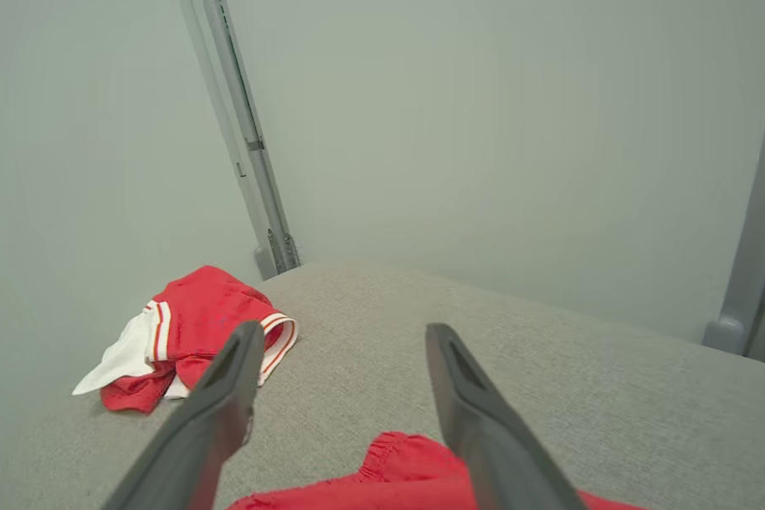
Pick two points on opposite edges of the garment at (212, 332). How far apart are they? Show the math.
Real size ≈ 15.7 cm
Opposite edges: (147, 412), (249, 287)
Size in pixels = √((249 − 147)² + (412 − 287)²) = 161 px
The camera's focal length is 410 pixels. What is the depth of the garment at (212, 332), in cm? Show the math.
Distance = focal length × real size / size in pixels = 410 × 15.7 / 161 = 40.0 cm
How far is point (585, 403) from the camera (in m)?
0.28
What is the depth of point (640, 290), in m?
0.57
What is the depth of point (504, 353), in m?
0.34
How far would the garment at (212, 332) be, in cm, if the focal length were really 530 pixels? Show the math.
Distance = focal length × real size / size in pixels = 530 × 15.7 / 161 = 51.7 cm
